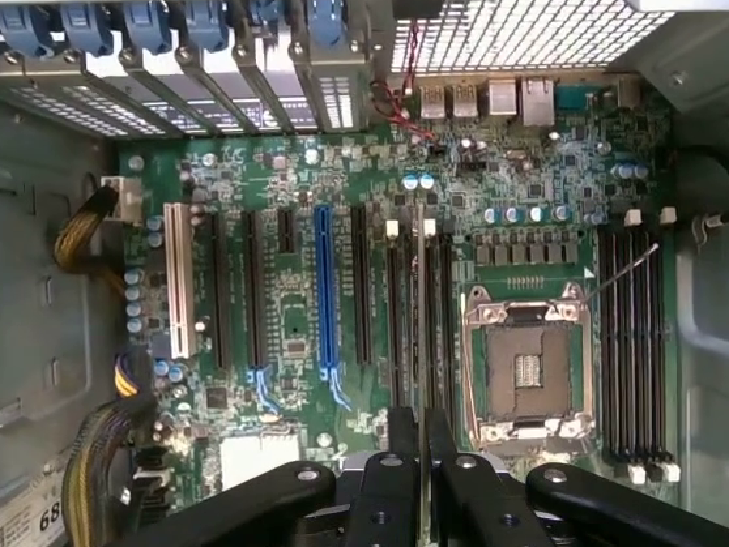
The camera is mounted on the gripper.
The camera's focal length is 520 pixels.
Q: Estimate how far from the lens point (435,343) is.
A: Approx. 29.8cm.
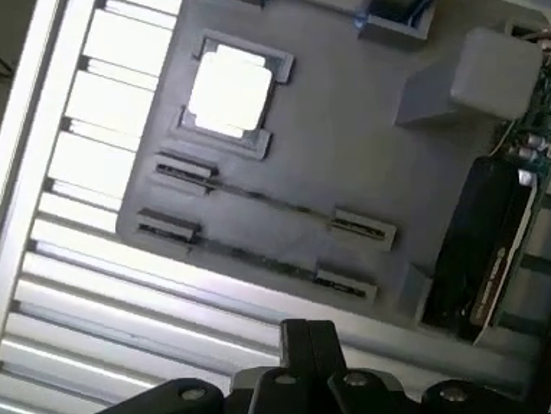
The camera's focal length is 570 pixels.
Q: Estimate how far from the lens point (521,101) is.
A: Approx. 20.4cm.
